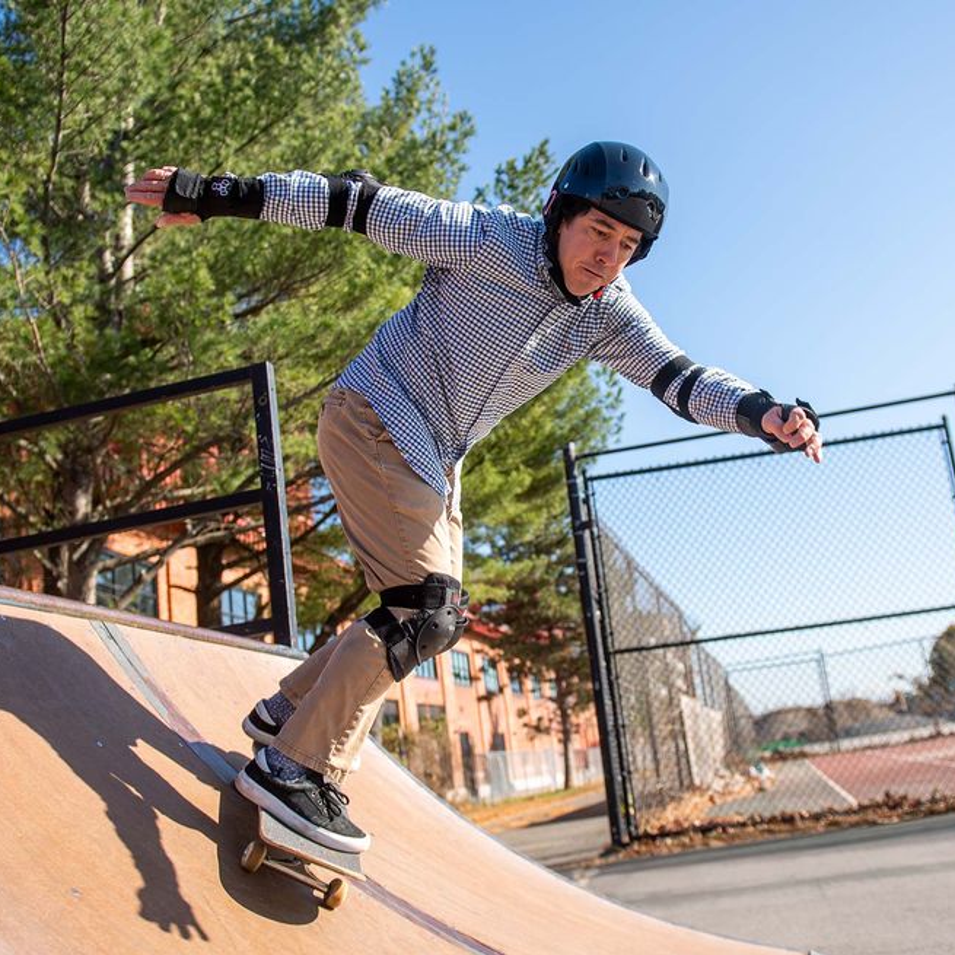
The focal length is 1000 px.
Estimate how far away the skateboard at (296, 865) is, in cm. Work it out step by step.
Edges: (254, 827), (365, 878)
Physical size ≈ 26.4 cm
Size in pixels = √((365 - 254)² + (878 - 827)²) = 122 px
Depth = focal length · physical size / size in pixels = 1000 · 26.4 / 122 = 216.4 cm
